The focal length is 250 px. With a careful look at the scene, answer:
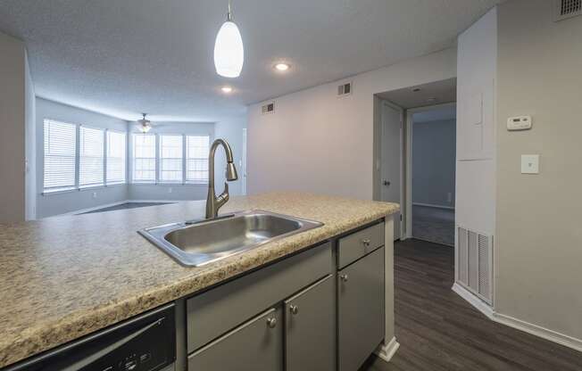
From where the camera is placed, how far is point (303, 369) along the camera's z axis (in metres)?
1.04

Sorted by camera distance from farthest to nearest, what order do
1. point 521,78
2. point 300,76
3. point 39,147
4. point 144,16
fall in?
1. point 39,147
2. point 300,76
3. point 144,16
4. point 521,78

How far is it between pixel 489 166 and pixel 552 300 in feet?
3.42

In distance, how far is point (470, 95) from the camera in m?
2.32

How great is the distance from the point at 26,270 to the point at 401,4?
277 cm

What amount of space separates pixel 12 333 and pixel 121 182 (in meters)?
8.86

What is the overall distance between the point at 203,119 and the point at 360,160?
5715 mm

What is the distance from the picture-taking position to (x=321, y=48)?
289 cm

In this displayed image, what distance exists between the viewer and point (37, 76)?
12.8ft

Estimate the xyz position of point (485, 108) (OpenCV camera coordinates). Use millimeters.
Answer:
(1648, -656, 2154)

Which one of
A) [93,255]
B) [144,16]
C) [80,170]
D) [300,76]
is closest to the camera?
[93,255]

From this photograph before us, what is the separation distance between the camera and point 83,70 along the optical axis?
3658 mm

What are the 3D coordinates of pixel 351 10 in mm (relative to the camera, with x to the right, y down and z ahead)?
(519, -1511, 2186)

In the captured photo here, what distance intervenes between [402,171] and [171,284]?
13.7 ft

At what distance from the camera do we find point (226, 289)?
74cm

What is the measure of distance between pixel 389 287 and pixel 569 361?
1.20m

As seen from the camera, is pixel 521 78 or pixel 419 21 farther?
pixel 419 21

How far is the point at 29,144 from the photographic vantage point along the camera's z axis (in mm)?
3449

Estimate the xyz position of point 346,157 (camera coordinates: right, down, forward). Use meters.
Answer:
(0.83, -0.42, 3.78)

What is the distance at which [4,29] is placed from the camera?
101 inches

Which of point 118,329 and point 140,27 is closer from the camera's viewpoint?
point 118,329

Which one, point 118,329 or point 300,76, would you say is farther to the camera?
point 300,76

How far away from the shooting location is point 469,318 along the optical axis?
6.68ft
